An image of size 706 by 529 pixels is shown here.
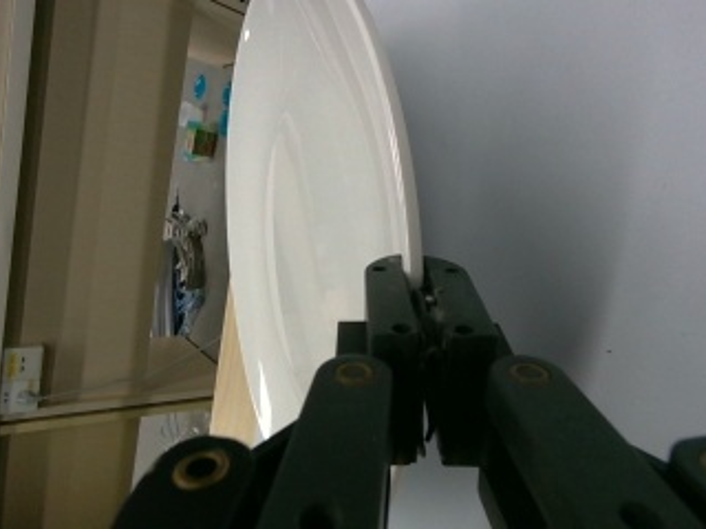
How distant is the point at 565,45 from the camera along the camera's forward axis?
0.456 ft

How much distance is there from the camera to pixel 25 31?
1.077 metres

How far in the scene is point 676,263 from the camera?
4.47 inches

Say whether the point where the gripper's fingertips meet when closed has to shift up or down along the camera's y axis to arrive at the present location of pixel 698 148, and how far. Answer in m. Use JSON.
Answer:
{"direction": "up", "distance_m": 0.036}

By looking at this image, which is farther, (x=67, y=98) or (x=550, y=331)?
(x=67, y=98)

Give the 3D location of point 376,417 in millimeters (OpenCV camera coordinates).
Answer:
(3, 20, 62)

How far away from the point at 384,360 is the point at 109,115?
1.386 m

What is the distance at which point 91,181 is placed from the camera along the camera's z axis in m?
1.246

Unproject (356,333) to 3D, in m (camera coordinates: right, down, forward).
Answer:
(0.001, 0.014, 0.095)

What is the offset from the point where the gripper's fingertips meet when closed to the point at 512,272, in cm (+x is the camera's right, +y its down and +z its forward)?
(3.6, -0.5, 3.4)

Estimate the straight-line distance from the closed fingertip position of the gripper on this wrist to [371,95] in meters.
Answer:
0.060

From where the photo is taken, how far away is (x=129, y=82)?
1.266 m

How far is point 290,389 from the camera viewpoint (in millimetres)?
239

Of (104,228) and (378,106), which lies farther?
(104,228)

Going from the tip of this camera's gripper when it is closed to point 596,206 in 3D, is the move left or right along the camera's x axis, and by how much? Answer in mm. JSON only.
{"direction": "right", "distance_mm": 53}

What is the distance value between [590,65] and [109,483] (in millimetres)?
1595

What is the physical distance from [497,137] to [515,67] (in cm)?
2.3

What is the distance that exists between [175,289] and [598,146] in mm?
1956

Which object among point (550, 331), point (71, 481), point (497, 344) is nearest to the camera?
point (497, 344)

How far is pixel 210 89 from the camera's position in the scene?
6.176 ft

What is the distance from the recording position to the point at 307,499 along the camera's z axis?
0.049 meters

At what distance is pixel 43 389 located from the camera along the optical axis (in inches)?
48.98

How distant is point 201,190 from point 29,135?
0.811 meters

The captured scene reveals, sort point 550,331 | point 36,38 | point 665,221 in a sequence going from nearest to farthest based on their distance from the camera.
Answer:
1. point 665,221
2. point 550,331
3. point 36,38

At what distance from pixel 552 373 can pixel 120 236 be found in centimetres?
140.1

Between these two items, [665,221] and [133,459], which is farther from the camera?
[133,459]

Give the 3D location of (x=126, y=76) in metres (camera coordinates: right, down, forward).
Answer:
(-0.585, -0.490, 1.262)
